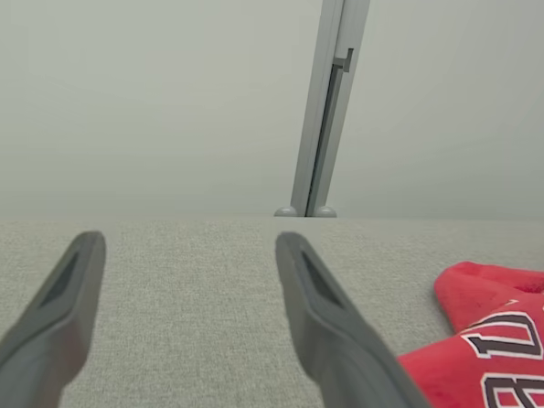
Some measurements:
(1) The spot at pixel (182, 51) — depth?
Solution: 0.657 meters
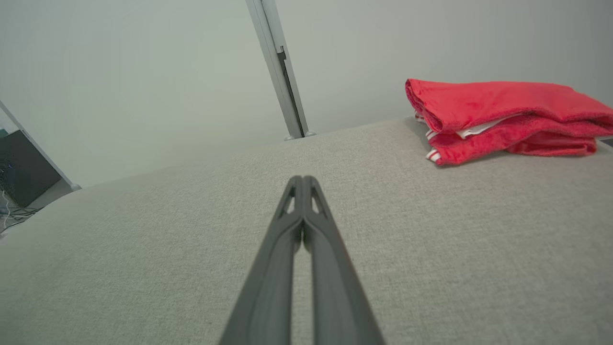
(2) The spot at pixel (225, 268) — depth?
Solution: 0.230 meters
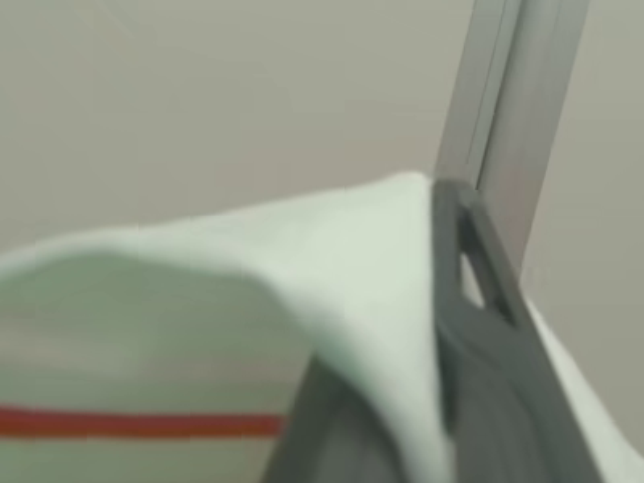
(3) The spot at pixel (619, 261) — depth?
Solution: 0.487 meters
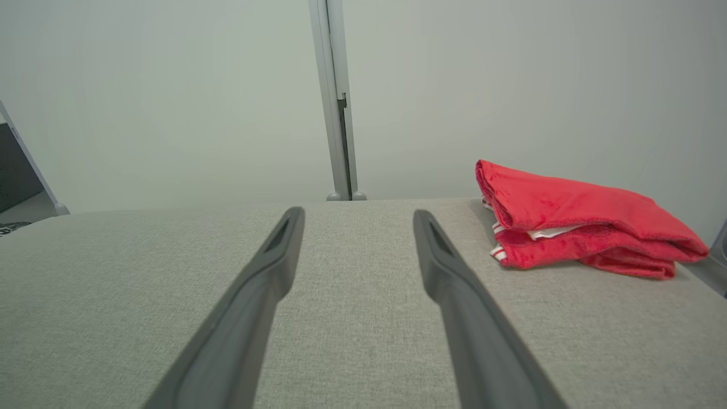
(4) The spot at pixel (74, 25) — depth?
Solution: 0.653 meters
